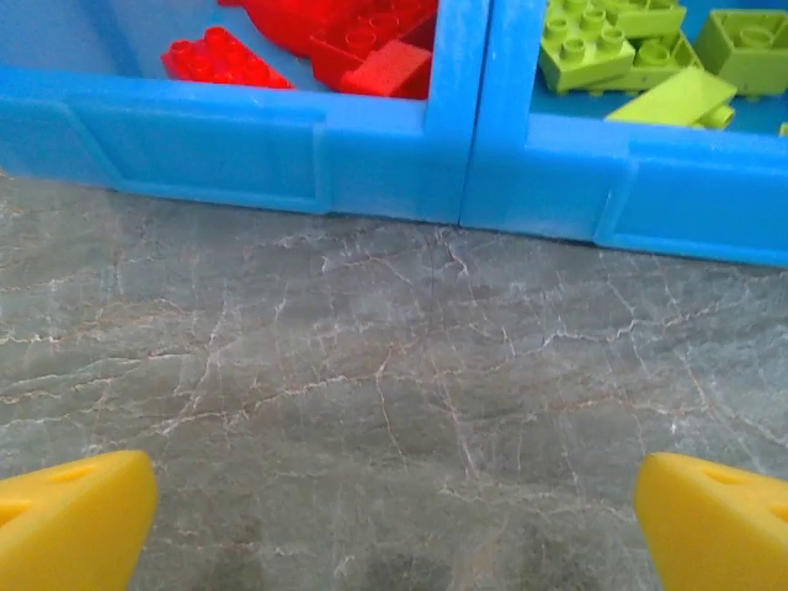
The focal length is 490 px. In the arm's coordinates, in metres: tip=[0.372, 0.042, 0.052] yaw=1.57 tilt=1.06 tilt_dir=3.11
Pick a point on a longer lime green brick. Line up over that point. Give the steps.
Longer lime green brick: pixel (743, 43)
Going straight down, the gripper lands at: (390, 516)
Offset right in the image: about 0.150 m
Offset up in the image: about 0.178 m
Image right, in the arm's axes = (cos(yaw), sin(yaw)) = (cos(1.57), sin(1.57)) = (0.001, 1.000)
Image up, in the arm's axes = (-sin(yaw), cos(yaw)) = (-1.000, 0.001)
Move = offset right * image right + offset up * image up = 0.150 * (0.001, 1.000) + 0.178 * (-1.000, 0.001) = (-0.178, 0.150) m
New position = tip + move = (0.372, 0.042) + (-0.178, 0.150) = (0.194, 0.192) m
Length of the move = sqrt((-0.178)^2 + 0.150^2) = 0.233 m
Lined up already (within 0.02 m)? 0.233 >= 0.02, so no
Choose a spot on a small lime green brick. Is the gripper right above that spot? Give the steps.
Small lime green brick: pixel (642, 19)
Going straight down, the gripper lands at: (390, 516)
Offset right in the image: about 0.108 m
Offset up in the image: about 0.187 m
Image right, in the arm's axes = (cos(yaw), sin(yaw)) = (cos(1.57), sin(1.57)) = (0.001, 1.000)
Image up, in the arm's axes = (-sin(yaw), cos(yaw)) = (-1.000, 0.001)
Move = offset right * image right + offset up * image up = 0.108 * (0.001, 1.000) + 0.187 * (-1.000, 0.001) = (-0.187, 0.108) m
New position = tip + move = (0.372, 0.042) + (-0.187, 0.108) = (0.185, 0.150) m
Length of the move = sqrt((-0.187)^2 + 0.108^2) = 0.216 m
Lined up (within 0.02 m)? 0.216 >= 0.02, so no
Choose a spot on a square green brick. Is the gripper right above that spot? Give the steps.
Square green brick: pixel (663, 56)
Going straight down, the gripper lands at: (390, 516)
Offset right in the image: about 0.121 m
Offset up in the image: about 0.183 m
Image right, in the arm's axes = (cos(yaw), sin(yaw)) = (cos(1.57), sin(1.57)) = (0.001, 1.000)
Image up, in the arm's axes = (-sin(yaw), cos(yaw)) = (-1.000, 0.001)
Move = offset right * image right + offset up * image up = 0.121 * (0.001, 1.000) + 0.183 * (-1.000, 0.001) = (-0.183, 0.121) m
New position = tip + move = (0.372, 0.042) + (-0.183, 0.121) = (0.189, 0.163) m
Length of the move = sqrt((-0.183)^2 + 0.121^2) = 0.219 m
Lined up (within 0.02 m)? 0.219 >= 0.02, so no
